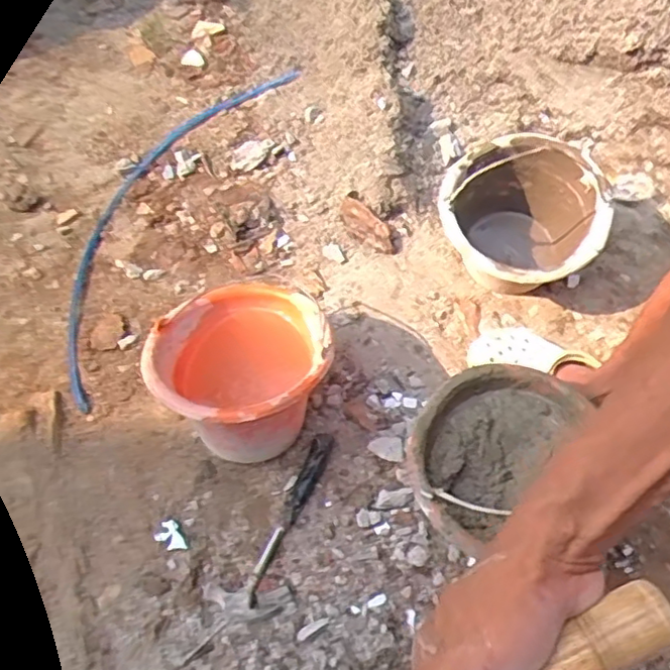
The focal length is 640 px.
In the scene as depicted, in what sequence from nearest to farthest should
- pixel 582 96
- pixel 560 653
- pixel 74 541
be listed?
pixel 560 653, pixel 74 541, pixel 582 96

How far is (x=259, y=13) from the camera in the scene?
4.561ft

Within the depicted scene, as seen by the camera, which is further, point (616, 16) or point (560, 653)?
point (616, 16)

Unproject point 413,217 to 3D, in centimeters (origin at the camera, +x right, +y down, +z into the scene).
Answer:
(13.7, -20.6, 111.7)

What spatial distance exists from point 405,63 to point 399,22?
71 mm

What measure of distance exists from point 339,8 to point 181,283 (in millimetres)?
601

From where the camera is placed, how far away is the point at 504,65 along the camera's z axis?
1.147 metres

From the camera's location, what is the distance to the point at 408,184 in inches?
44.12

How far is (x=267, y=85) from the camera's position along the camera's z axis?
50.84 inches

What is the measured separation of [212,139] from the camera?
1.269 metres

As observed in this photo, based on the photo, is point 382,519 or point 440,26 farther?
point 440,26

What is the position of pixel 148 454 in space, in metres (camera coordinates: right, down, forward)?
(-0.264, 0.170, 0.902)

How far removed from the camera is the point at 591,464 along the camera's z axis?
31.8cm

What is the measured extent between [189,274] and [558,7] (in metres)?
0.788

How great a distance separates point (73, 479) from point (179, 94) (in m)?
0.832

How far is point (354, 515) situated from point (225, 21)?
3.667 feet

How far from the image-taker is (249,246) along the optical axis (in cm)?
113.5

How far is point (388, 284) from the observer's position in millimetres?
1071

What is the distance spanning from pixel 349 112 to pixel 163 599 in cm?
87.4

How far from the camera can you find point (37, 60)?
1.332 metres

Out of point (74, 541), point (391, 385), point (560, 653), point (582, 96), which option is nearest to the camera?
point (560, 653)

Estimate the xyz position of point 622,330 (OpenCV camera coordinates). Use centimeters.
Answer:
(45.5, -0.7, 100.8)

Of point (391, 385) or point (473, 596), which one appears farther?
point (391, 385)
